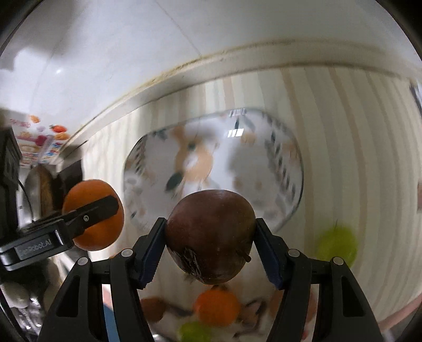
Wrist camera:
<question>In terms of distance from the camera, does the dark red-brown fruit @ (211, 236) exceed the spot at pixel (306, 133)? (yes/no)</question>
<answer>No</answer>
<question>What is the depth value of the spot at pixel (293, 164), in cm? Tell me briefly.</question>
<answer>The depth of the spot at pixel (293, 164) is 16.1 cm.</answer>
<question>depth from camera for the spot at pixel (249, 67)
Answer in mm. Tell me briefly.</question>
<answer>The distance from the camera to the spot at pixel (249, 67) is 204 mm.</answer>
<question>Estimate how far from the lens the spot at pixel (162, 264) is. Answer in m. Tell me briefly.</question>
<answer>The camera is separated from the spot at pixel (162, 264) by 0.242 m.</answer>
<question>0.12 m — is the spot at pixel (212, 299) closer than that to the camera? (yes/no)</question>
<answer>No</answer>
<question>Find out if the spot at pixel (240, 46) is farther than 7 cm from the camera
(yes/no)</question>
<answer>Yes</answer>
